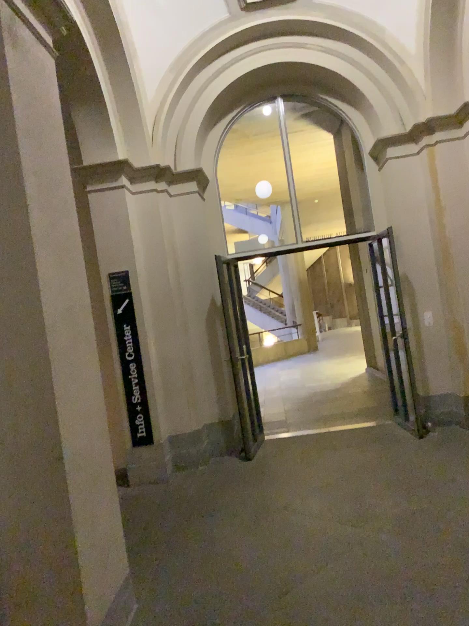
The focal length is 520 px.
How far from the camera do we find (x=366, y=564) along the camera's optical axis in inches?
113

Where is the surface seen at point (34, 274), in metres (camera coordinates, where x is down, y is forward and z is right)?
(-0.13, 2.03, -0.78)

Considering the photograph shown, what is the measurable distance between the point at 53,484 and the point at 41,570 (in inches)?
13.1

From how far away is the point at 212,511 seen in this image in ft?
13.1

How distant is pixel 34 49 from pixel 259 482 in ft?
12.0

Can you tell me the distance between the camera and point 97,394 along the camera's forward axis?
2.50m

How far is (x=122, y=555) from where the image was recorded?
8.09 ft

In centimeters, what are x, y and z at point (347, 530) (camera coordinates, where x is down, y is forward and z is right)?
(144, 333, 73)

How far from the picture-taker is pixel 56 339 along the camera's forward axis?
207 centimetres

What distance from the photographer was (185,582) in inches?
116

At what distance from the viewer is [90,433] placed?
2.30m

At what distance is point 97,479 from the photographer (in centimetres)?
226

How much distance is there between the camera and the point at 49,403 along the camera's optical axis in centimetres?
200

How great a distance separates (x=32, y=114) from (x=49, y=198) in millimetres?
359

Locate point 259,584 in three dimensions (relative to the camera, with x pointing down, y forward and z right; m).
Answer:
(1.51, 2.83, 0.14)

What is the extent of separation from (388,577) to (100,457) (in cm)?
165
